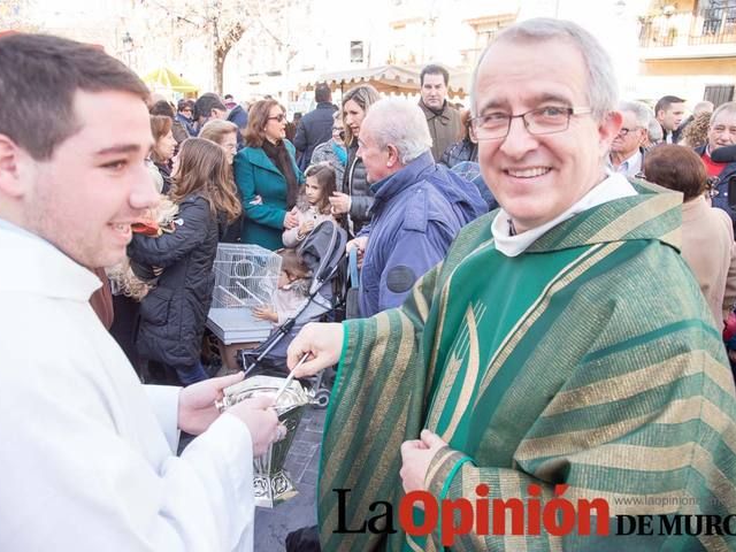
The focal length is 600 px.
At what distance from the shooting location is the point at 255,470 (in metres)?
2.08

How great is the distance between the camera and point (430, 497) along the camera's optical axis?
1.45 meters

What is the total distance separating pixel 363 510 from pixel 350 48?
3738 cm

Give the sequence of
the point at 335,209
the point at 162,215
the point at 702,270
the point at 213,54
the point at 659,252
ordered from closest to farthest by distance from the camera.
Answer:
1. the point at 659,252
2. the point at 702,270
3. the point at 162,215
4. the point at 335,209
5. the point at 213,54

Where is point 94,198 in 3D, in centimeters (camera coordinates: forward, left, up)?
(118, 54, 15)

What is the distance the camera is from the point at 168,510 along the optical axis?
121 centimetres

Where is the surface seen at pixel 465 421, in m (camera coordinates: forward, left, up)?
(1.62, -0.26, -0.39)

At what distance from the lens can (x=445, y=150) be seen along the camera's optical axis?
20.3 ft

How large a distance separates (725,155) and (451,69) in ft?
34.5

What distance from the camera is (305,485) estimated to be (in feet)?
11.7

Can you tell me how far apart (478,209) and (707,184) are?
120 cm

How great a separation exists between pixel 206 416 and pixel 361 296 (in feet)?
5.00

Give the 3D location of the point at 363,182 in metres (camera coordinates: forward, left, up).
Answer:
(4.98, 0.03, 0.78)

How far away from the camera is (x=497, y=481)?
1358 mm

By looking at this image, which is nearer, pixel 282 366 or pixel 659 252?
pixel 659 252

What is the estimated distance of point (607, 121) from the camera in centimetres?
158

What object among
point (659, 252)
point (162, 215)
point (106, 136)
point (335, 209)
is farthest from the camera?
point (335, 209)

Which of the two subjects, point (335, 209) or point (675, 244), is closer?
point (675, 244)

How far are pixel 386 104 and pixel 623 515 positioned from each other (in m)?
2.51

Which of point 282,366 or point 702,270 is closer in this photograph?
point 702,270

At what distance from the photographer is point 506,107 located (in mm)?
1548

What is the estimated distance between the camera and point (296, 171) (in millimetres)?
5854

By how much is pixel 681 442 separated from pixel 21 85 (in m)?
1.46
